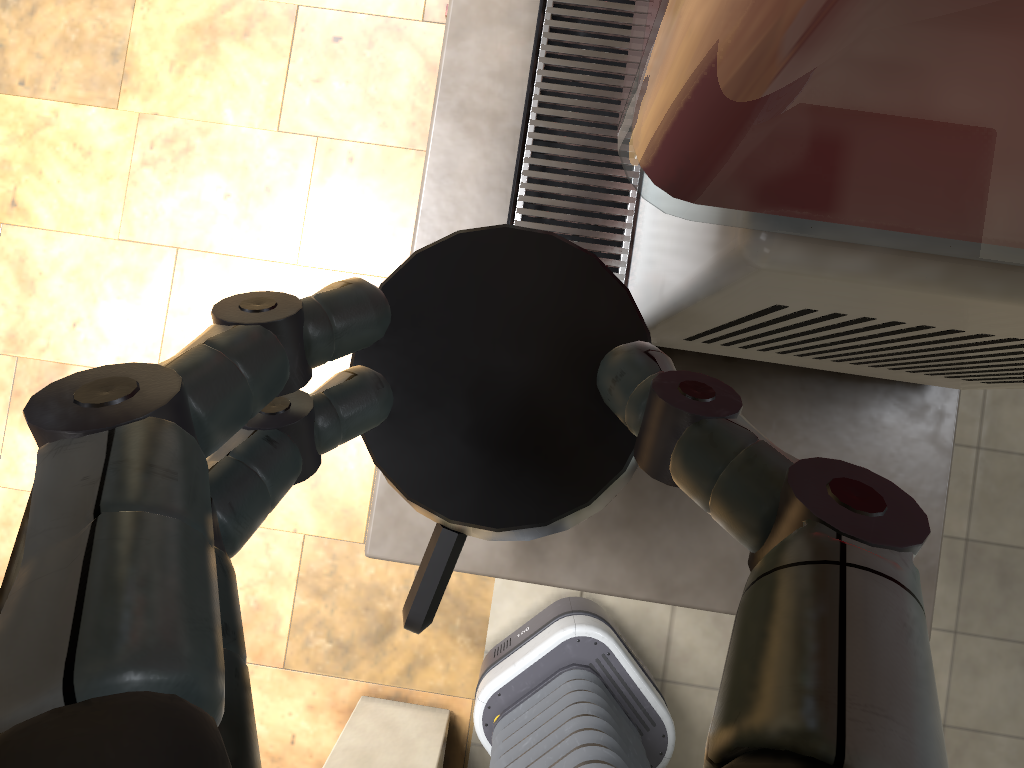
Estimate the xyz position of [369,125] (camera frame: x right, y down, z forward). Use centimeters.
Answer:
(-48.5, -87.9, 175.2)

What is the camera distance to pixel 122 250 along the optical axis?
175.8cm

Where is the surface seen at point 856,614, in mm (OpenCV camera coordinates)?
(40, 27, 60)

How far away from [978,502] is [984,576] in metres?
0.24

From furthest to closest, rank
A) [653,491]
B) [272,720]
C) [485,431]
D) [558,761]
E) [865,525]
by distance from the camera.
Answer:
1. [272,720]
2. [558,761]
3. [653,491]
4. [485,431]
5. [865,525]

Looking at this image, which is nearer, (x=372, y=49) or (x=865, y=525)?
(x=865, y=525)

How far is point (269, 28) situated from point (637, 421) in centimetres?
223.6

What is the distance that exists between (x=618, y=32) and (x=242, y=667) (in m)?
0.52

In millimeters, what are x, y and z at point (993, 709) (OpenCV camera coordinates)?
(1541, 1042, 1649)

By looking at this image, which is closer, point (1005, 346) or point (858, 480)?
point (858, 480)

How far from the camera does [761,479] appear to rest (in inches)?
3.40

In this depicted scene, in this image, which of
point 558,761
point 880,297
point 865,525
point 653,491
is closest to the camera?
point 865,525

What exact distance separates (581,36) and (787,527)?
482 mm

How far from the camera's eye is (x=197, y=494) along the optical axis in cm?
6.2

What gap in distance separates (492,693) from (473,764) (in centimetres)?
45.4

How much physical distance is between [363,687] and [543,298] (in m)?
1.91

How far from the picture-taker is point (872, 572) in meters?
0.07

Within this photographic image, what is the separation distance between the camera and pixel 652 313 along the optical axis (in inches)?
13.39

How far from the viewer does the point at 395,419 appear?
166 mm

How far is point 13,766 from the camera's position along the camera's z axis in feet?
0.11

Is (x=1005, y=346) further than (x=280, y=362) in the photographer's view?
Yes

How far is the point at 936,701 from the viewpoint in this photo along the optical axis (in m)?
0.06

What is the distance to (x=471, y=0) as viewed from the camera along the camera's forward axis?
487 millimetres
